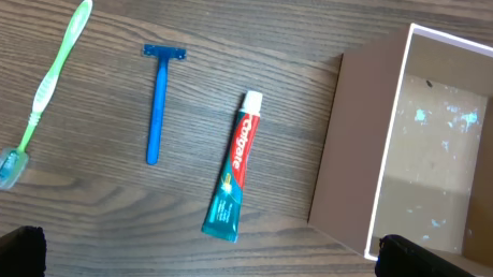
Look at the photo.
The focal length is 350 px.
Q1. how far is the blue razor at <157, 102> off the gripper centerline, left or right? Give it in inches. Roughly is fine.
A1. Probably 2 in to the left.

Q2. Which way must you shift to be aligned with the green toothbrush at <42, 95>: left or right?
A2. Left, as far as I can tell.

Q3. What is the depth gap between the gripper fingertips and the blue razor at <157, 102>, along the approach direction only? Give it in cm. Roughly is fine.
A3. 23 cm in the pointing direction.

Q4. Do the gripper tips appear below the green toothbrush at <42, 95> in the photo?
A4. Yes.

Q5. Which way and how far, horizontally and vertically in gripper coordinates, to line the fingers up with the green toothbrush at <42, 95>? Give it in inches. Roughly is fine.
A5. It's 6 in to the left and 2 in down in the gripper's frame.

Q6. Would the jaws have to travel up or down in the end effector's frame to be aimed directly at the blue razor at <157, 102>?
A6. In gripper coordinates, pointing straight at the blue razor at <157, 102> requires the gripper to move down.

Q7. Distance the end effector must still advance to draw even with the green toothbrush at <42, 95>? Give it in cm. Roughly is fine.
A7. That'd be 23 cm.

